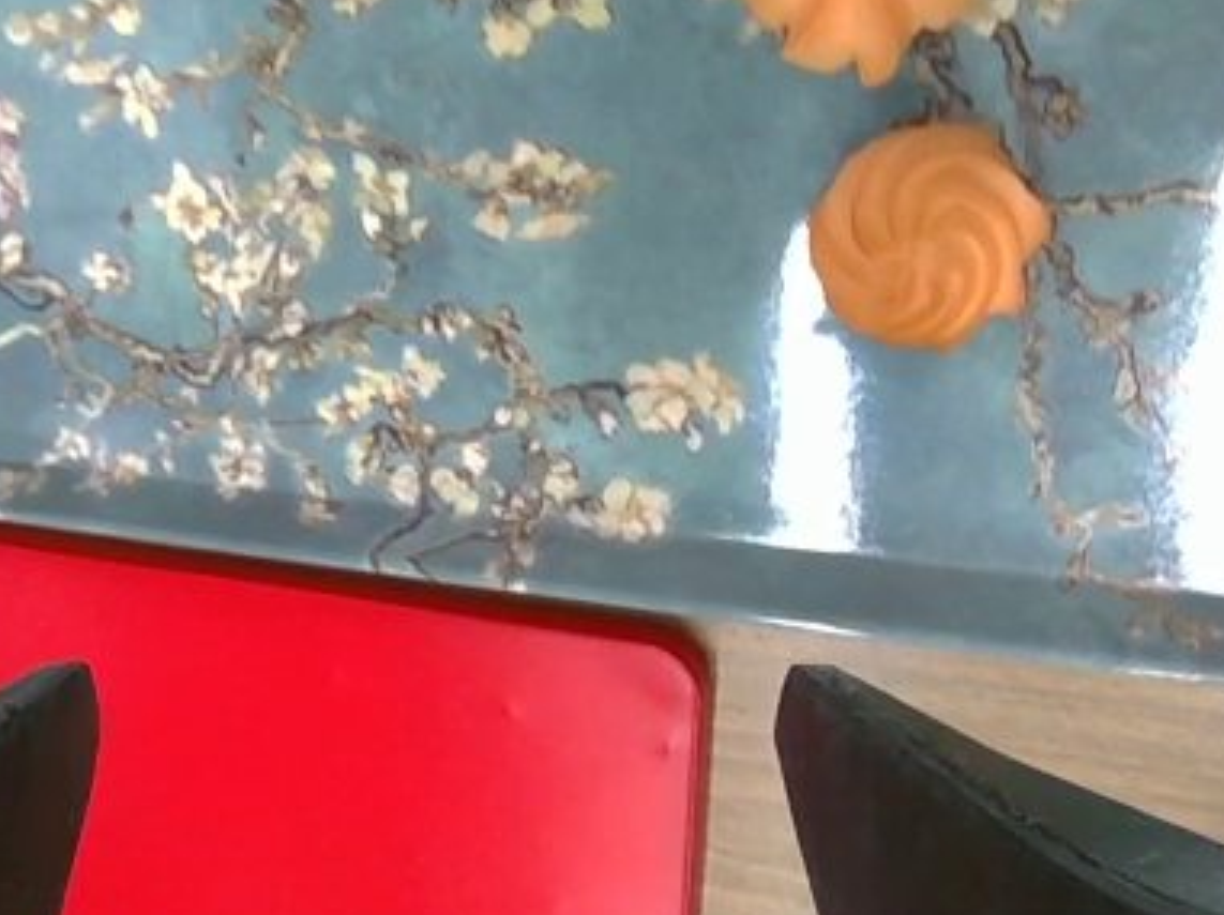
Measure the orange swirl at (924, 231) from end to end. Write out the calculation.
Physical size: about 3.9 cm
Edge pixels: (877, 143), (975, 327)
Size in the image = sqrt((975 - 877)^2 + (327 - 143)^2) = 208 px
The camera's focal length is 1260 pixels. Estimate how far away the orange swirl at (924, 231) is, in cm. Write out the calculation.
Distance from the camera = focal length * physical size / size in the image = 1260 * 3.9 / 208 = 23.6 cm
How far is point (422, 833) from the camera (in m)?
0.34
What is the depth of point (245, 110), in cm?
28.8
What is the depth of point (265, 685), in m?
0.35
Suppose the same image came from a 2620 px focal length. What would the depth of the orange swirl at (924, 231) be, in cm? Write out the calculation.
Distance from the camera = focal length * physical size / size in the image = 2620 * 3.9 / 208 = 49.1 cm
